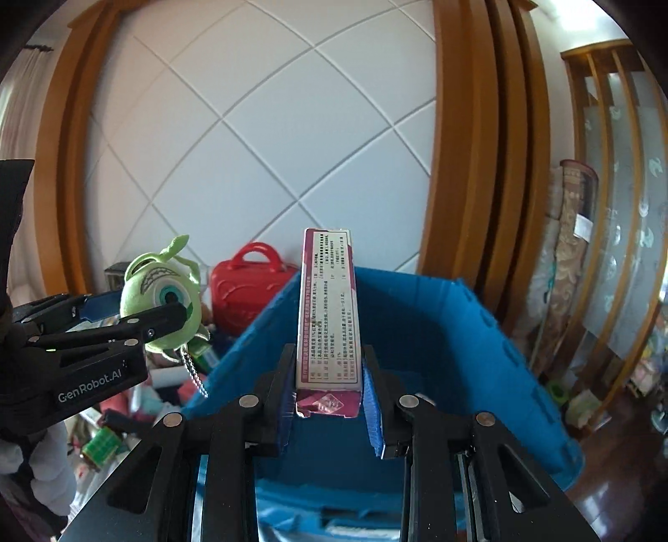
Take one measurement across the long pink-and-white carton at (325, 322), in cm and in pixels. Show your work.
Physical size ≈ 2.9 cm
Endpoints: (298, 322), (358, 322)
Size in the image = 358 - 298 = 60 px
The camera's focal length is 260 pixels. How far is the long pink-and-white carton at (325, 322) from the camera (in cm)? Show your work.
Depth = focal length * physical size / size in the image = 260 * 2.9 / 60 = 12.6 cm
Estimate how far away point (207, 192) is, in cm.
79.3
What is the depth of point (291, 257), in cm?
89.5
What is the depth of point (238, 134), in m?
0.725
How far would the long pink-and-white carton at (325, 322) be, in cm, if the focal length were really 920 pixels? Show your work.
Depth = focal length * physical size / size in the image = 920 * 2.9 / 60 = 44.5 cm
